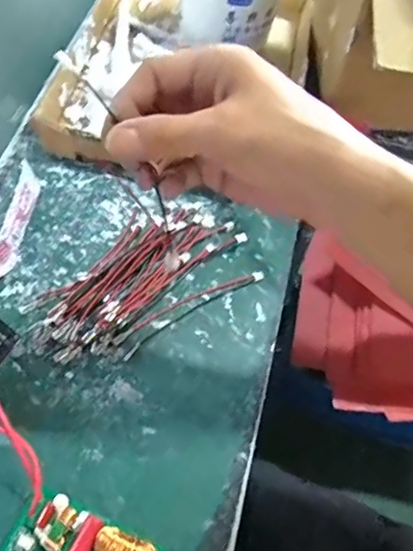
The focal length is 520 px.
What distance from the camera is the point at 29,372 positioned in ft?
1.262

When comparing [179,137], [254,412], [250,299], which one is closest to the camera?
[179,137]

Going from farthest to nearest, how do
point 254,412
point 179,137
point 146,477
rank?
point 254,412, point 146,477, point 179,137

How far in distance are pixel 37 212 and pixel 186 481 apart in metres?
0.265

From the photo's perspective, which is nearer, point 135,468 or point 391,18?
point 135,468

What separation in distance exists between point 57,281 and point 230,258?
0.148m

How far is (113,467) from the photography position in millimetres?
353

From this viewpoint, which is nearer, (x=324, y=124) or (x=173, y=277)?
(x=324, y=124)

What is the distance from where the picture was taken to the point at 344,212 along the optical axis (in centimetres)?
28.2

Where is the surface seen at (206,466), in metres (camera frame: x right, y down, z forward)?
(0.000, 0.135, 0.363)

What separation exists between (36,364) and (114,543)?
0.482ft

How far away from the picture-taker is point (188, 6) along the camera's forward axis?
22.36 inches

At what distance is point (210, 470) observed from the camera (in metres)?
0.362

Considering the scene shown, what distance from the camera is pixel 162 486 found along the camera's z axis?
1.152 ft

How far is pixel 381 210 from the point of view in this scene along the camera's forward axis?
27.9cm

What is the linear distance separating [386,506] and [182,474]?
2.695 ft

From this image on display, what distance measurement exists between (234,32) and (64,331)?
0.369 metres

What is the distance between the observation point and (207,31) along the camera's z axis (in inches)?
22.46

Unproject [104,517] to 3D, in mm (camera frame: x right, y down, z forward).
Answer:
(-67, 159, 334)

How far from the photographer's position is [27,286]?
42.3cm

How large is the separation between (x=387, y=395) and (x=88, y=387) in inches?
23.81

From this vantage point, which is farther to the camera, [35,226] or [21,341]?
[35,226]

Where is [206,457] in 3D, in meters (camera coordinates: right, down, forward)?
(0.000, 0.130, 0.367)
